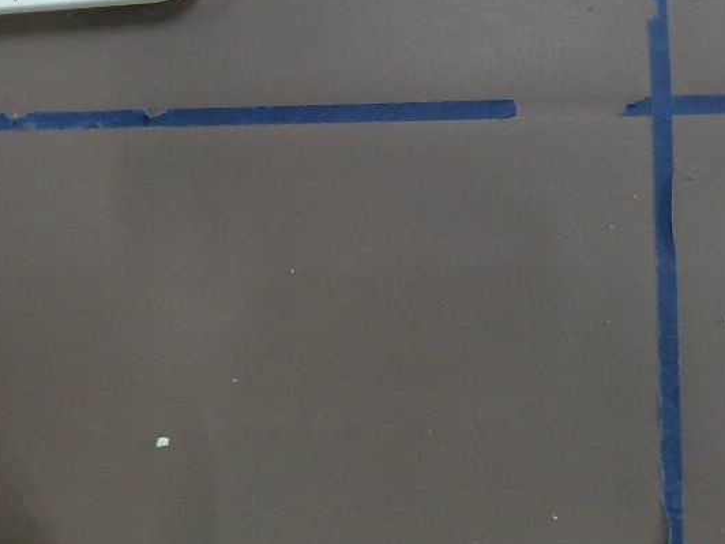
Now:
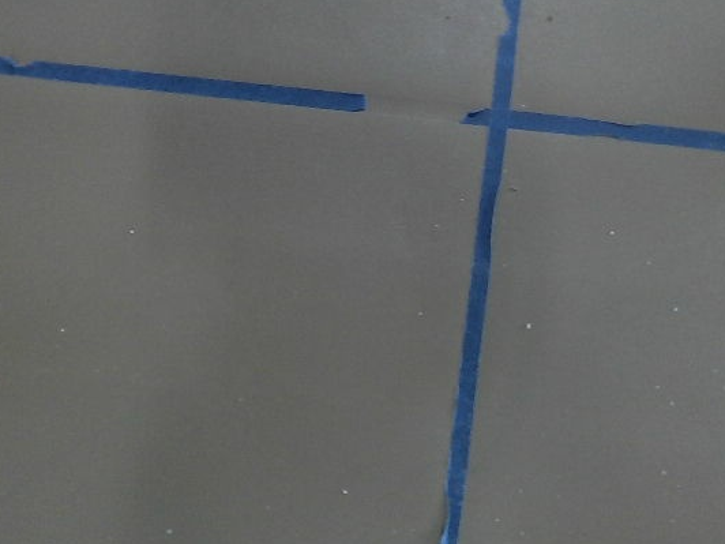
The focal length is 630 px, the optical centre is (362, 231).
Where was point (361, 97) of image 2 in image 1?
[511, 102]
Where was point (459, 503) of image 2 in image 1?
[679, 517]
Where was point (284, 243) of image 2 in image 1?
[451, 264]
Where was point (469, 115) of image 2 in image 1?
[629, 106]
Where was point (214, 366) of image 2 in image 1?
[397, 400]
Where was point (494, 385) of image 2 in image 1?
[698, 387]
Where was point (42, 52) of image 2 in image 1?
[175, 99]
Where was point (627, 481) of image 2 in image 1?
out of view
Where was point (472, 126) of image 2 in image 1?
[633, 117]
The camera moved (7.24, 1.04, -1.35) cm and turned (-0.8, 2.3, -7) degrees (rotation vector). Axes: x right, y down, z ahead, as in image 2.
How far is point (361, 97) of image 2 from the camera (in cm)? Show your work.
In image 1: (511, 102)
Lens distortion: small
With the camera's turn undone = (511, 102) rotated by (0.8, -2.3, 7) degrees = (500, 112)
Disparity in x = 500 − 361 = 139 px
Pixels from centre = 500 − 362 = 138 px
Depth = (focal length × move right − pixels from centre × move ahead) ÷ disparity = (630 × 7.24 − 138 × (-1.35)) ÷ 139 = (4561.2 − (-186.3)) ÷ 139 = 4747.5 ÷ 139 = 34.2 cm
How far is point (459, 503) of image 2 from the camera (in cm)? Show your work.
In image 1: (679, 517)
Lens distortion: small
With the camera's turn undone = (679, 517) rotated by (0.8, -2.3, 7) degrees = (611, 535)
Disparity in x = 611 − 459 = 152 px
Pixels from centre = 611 − 362 = 249 px
Depth = (focal length × move right − pixels from centre × move ahead) ÷ disparity = (630 × 7.24 − 249 × (-1.35)) ÷ 152 = (4561.2 − (-336.15)) ÷ 152 = 4897.35 ÷ 152 = 32.2 cm
